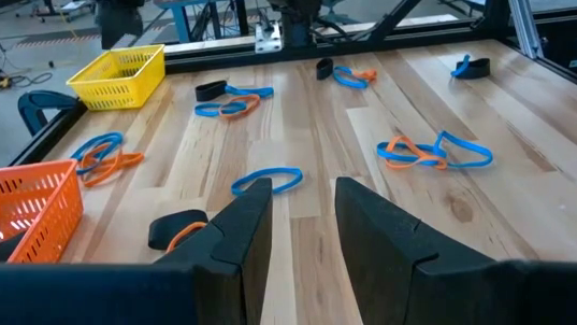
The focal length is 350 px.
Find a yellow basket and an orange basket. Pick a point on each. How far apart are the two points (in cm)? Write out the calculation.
Yellow basket: pixel (115, 83), depth ≈ 52.5 cm
Orange basket: pixel (10, 200), depth ≈ 35.1 cm
Gap in the image plane ≈ 14.7 cm
Depth gap = 52.5 − 35.1 = 17.4 cm
Distance = √(gap in the image plane² + depth gap²) = √(14.7² + 17.4²) = 22.8 cm
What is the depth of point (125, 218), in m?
0.34
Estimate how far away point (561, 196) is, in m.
0.31
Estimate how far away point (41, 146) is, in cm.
46.2
